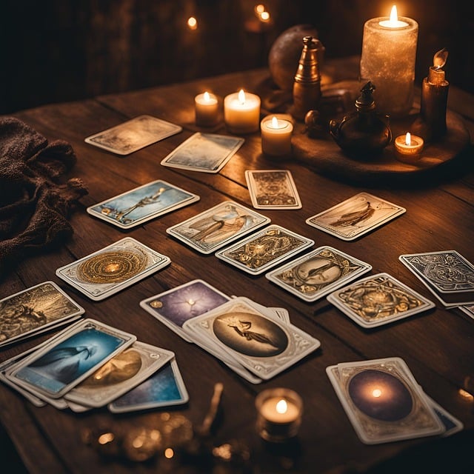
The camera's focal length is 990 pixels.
1. So how far away from us is the tarot card at column 252, row 338 in this picture?
1: 97.3 cm
2: 197.0 cm
1: 97.3 cm
2. Checking: how far is the card with gold mandala design at column 112, row 268 from my camera right now?
1: 50.0 cm
2: 23.1 cm
3: 108.1 cm
3: 108.1 cm
3. From the camera, how far is pixel column 396, row 273?
1: 75.9 cm
2: 106.9 cm
2: 106.9 cm
4. What's the distance from my viewpoint to the brass candlestick at column 435, row 98?
1: 125.4 cm
2: 294.1 cm
3: 192.0 cm
1: 125.4 cm
5. Tell me the distance from the camera to the card with crab illustration at column 378, row 301.
1: 41.3 cm
2: 102.5 cm
3: 65.1 cm
4: 161.4 cm
2: 102.5 cm
6. Where along the depth axis is the tall candle at column 391, row 61, counting from the camera?
1: 234.3 cm
2: 128.8 cm
3: 70.8 cm
2: 128.8 cm
